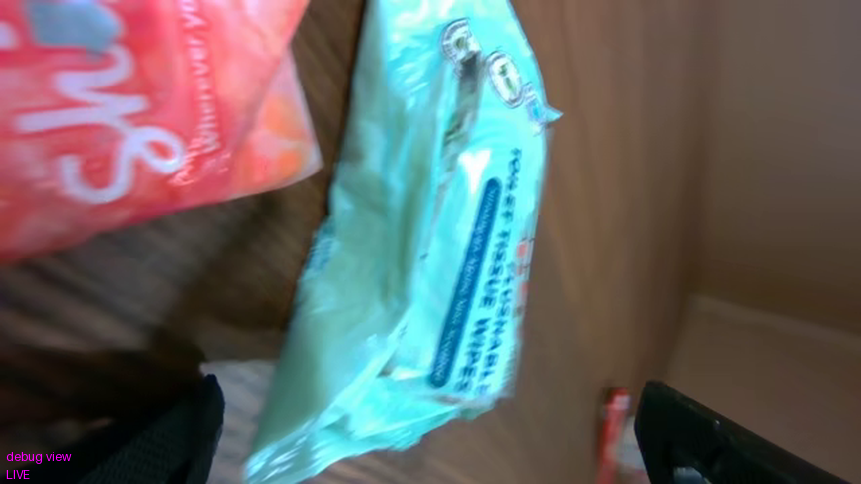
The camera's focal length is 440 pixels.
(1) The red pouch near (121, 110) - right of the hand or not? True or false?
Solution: False
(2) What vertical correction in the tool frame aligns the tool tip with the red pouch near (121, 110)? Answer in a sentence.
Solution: The up/down offset of the red pouch near (121, 110) from the tool axis, in the end effector's frame, is 6.4 centimeters up.
